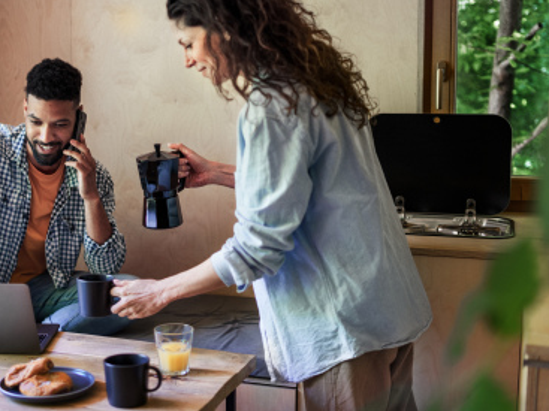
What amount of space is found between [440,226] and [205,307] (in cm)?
83

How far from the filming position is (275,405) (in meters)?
2.34

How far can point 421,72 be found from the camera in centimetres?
289

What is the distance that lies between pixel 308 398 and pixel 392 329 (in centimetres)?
23

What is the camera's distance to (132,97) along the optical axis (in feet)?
10.4

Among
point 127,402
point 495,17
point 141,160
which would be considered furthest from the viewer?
point 495,17

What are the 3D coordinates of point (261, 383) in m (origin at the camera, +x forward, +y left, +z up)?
(2.34, 0.04, -0.47)

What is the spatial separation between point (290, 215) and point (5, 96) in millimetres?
1937

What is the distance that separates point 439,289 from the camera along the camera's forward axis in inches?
97.6

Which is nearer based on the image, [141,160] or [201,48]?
[201,48]

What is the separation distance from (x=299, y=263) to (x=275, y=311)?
4.5 inches

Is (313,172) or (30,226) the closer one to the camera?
(313,172)

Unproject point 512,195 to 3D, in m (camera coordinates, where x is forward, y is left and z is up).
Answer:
(2.94, -0.76, 0.03)

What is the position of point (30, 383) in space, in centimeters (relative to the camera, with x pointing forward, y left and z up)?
(164, 45, -33)

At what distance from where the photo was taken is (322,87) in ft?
5.76

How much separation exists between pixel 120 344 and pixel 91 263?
699 mm

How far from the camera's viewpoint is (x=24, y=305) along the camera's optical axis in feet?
5.87

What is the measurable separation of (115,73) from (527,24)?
54.9 inches

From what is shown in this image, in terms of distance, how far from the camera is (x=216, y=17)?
1763mm

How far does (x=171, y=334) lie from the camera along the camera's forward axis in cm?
177

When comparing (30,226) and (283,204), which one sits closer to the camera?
(283,204)

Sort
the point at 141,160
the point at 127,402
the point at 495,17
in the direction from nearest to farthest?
1. the point at 127,402
2. the point at 141,160
3. the point at 495,17

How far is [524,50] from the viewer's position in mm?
2810
